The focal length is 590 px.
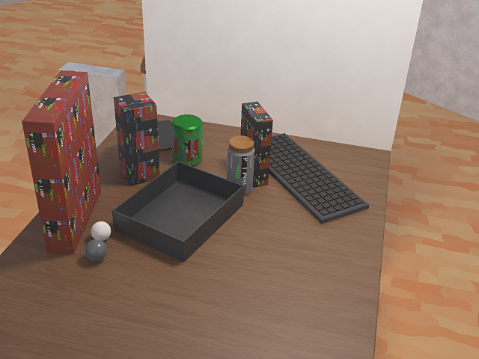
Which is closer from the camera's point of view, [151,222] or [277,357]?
[277,357]

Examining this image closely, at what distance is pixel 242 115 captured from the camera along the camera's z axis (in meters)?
1.363

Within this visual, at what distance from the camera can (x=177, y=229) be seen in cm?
123.9

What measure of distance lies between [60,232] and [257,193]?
1.491 ft

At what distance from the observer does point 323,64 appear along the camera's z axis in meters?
1.625

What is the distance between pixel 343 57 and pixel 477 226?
1.236 metres

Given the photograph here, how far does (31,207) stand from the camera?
2.457 m

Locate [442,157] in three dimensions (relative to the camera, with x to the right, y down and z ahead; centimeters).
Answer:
(100.7, -10.9, 291.9)

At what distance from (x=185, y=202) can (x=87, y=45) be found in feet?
9.613

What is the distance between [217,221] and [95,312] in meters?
0.319

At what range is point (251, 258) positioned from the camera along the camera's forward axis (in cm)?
117.8

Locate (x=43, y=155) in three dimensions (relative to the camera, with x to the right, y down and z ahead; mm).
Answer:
(-346, -42, 1041)

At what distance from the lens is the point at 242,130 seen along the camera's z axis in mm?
1386

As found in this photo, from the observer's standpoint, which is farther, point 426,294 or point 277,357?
point 426,294

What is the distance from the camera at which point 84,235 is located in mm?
1218

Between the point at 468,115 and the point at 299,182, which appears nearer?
the point at 299,182

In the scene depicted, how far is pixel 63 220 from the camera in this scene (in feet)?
3.677
